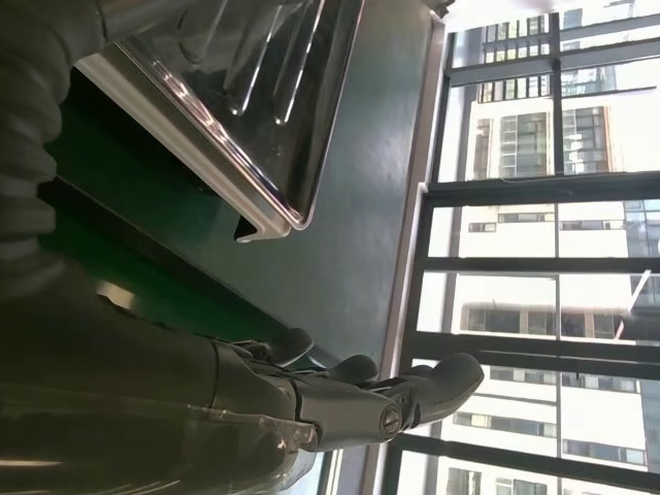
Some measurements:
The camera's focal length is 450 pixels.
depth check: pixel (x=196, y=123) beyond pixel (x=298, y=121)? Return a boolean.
False

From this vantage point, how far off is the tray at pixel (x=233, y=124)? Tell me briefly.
171 millimeters.

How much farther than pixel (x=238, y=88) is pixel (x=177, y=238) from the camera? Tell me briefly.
By about 37 millimeters.

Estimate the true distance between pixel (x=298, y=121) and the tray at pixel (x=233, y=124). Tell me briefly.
Roughly 48 millimeters in a straight line.

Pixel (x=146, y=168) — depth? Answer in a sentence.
It's 194 millimeters away.

